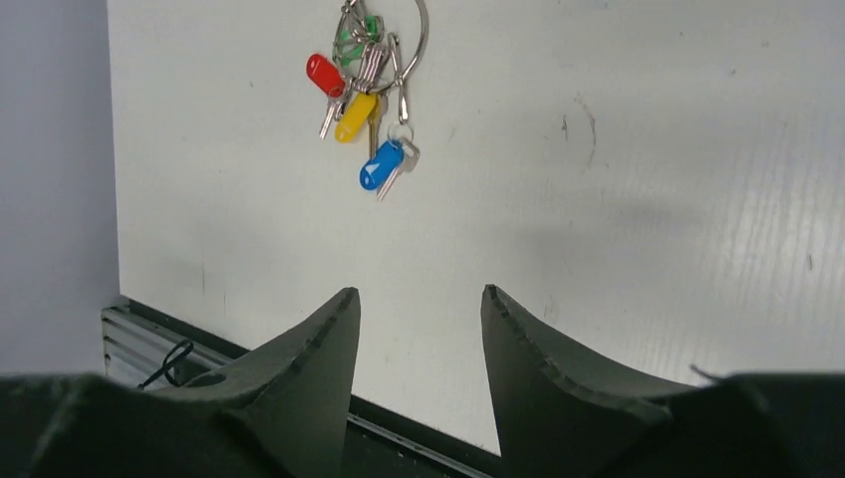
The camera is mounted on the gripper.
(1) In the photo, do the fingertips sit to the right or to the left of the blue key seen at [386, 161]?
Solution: right
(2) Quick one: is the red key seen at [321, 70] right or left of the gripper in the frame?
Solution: left
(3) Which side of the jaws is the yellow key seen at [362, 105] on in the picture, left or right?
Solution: left
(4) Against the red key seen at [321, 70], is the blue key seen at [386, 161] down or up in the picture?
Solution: down
